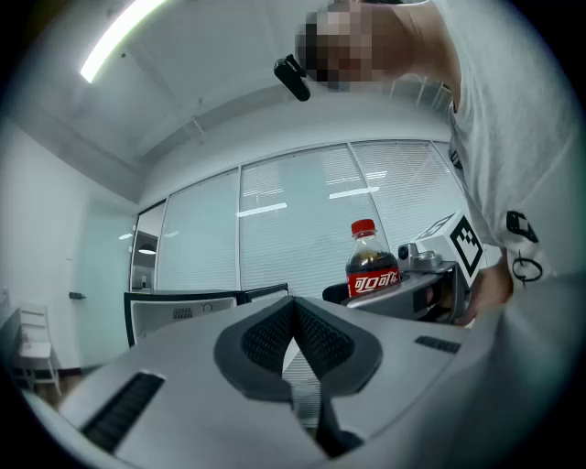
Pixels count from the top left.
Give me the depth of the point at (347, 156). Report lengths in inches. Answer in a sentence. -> In camera coordinates, the point at (347, 156) has a depth of 44.0 in.
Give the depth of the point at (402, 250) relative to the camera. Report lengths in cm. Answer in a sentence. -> The depth of the point at (402, 250) is 15.9 cm.
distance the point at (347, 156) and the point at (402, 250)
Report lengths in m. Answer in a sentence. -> The distance separating the point at (347, 156) and the point at (402, 250) is roughly 1.243 m.
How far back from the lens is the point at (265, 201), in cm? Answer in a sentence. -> The point at (265, 201) is at a depth of 112.5 cm.
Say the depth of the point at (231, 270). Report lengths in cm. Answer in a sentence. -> The point at (231, 270) sits 99.6 cm from the camera.
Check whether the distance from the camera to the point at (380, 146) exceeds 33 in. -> Yes
